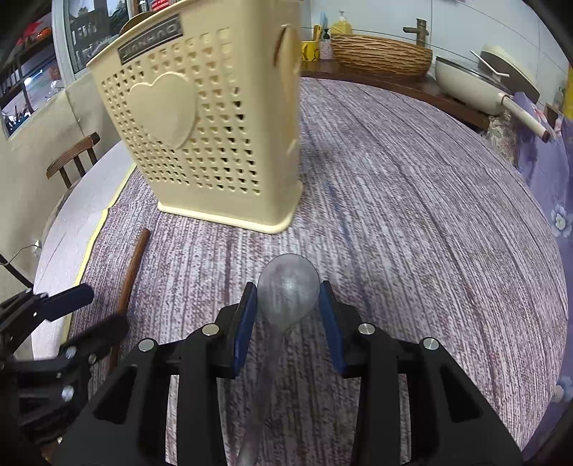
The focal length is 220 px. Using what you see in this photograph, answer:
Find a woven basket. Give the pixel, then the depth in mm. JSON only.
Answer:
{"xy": [379, 53], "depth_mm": 457}

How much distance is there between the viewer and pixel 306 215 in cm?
17.0

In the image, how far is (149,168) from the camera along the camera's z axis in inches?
5.79

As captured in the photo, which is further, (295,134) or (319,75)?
(319,75)

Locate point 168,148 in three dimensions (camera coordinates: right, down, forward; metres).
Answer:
(-0.078, -0.054, 0.122)

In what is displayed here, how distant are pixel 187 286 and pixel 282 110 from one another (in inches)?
4.90

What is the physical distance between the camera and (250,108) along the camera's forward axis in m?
0.089

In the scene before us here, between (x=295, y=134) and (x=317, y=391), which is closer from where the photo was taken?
(x=317, y=391)

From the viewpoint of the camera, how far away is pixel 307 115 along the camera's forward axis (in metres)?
0.297

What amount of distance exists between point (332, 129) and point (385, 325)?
242 mm

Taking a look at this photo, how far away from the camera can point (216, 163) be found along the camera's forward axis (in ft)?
0.408

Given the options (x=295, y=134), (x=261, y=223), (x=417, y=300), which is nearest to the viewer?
(x=417, y=300)

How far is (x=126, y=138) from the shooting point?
0.400ft

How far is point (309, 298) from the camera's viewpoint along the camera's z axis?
0.375 feet

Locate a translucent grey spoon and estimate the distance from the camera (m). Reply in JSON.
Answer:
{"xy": [286, 280], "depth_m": 0.116}

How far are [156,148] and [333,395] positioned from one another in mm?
187

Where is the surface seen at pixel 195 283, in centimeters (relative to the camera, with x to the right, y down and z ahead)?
(-6.2, 3.5, 13.8)

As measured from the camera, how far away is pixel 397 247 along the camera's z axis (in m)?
0.145

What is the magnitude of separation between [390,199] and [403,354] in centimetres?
14.1

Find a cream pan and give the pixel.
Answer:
[472,82]
